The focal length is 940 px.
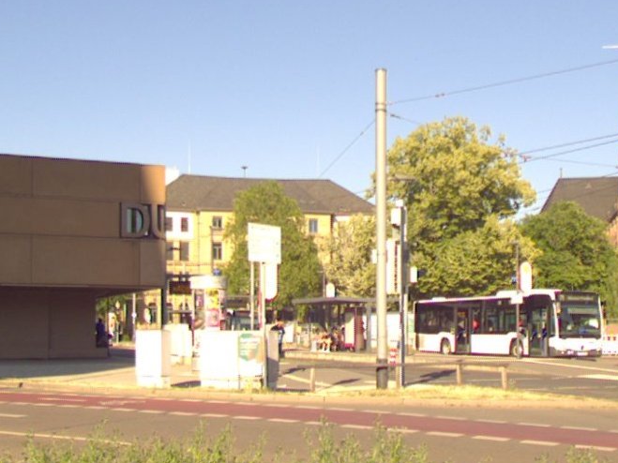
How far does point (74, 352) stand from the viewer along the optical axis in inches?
1514

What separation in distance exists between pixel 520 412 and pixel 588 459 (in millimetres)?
5535

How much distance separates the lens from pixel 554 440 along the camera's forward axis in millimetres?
12037

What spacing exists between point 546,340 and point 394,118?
21901mm

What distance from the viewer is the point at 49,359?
38.0m

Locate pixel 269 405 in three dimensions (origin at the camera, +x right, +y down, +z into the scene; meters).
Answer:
(-0.74, 3.15, 17.31)

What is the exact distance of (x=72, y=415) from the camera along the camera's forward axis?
1584 cm

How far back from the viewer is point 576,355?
37.3 m

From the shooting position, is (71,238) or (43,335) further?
(43,335)

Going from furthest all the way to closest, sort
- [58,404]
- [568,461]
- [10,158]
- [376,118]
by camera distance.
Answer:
[10,158] → [376,118] → [58,404] → [568,461]

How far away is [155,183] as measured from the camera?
36859mm

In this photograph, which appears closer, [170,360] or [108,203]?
[170,360]

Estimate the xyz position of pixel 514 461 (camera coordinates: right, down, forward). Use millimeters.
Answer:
(2289, 2498, 10276)

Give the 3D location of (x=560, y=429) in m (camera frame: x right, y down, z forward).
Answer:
(3.69, 2.82, 13.54)

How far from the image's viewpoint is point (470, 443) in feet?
39.2

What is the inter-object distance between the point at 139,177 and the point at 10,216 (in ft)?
16.4

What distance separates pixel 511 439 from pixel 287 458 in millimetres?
3253

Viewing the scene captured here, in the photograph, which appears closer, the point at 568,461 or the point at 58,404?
the point at 568,461

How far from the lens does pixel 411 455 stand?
10.8 m

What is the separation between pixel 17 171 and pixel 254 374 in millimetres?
19555

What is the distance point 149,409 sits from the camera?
16.7 m

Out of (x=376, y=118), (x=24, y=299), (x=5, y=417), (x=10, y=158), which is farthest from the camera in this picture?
(x=24, y=299)

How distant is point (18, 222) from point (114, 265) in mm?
3844
